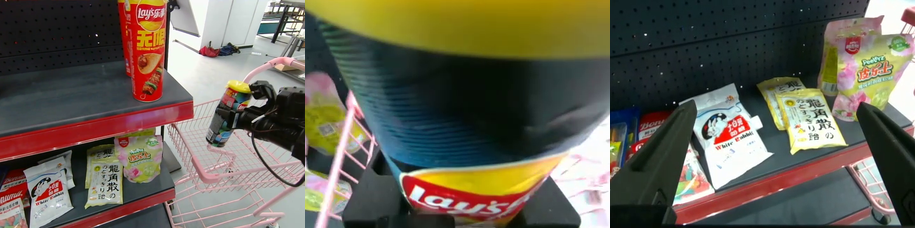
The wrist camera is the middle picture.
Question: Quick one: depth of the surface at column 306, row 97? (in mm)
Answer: 318 mm

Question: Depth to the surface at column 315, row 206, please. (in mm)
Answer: 354 mm

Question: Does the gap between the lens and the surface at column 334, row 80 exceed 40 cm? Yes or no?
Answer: no

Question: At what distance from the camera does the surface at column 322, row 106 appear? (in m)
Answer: 0.328 m

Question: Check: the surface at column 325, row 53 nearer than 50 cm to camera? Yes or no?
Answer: yes

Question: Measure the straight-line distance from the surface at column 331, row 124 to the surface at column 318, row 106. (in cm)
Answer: 3.7 cm

